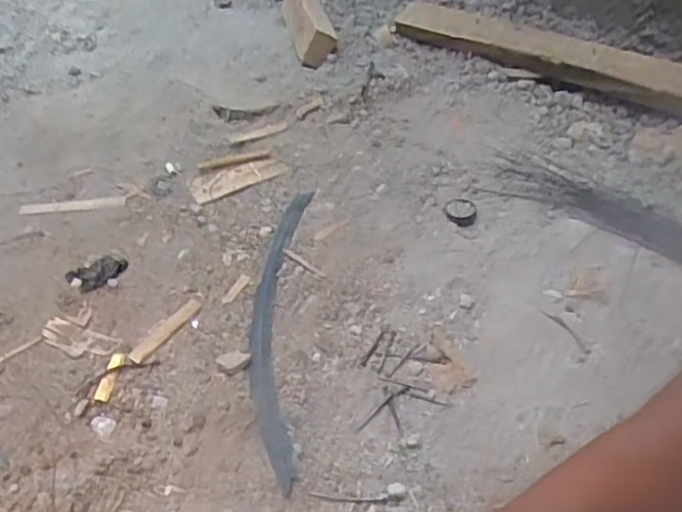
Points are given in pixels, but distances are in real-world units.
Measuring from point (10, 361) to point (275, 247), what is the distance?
0.307 meters

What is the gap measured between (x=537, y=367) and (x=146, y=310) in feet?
1.358

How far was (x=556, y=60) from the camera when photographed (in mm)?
1074

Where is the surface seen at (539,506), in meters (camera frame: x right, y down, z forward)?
(0.082, 0.103, 0.274)

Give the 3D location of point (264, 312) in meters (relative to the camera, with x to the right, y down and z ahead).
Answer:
(-0.081, 0.060, 0.714)

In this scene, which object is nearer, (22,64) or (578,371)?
(578,371)

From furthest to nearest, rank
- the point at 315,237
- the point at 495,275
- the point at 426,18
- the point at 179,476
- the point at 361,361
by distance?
the point at 426,18
the point at 315,237
the point at 495,275
the point at 361,361
the point at 179,476

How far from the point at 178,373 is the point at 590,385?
39.3cm

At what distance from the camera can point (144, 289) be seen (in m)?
0.760

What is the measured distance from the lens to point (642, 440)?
0.982 feet

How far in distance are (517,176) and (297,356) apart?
0.366 metres

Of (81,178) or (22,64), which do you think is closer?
(81,178)

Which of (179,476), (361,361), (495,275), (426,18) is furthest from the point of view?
(426,18)

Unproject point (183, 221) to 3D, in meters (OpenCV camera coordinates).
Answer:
(-0.201, -0.044, 0.858)

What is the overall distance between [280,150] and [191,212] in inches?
6.28

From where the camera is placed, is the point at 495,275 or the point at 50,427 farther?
the point at 495,275

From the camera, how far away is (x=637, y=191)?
81.7cm

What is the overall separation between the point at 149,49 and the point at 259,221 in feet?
2.189

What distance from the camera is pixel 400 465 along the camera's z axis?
22.58 inches

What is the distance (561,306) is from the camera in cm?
68.1

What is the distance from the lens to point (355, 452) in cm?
58.5

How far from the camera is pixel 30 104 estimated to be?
114.5cm

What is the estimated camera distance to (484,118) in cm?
98.7
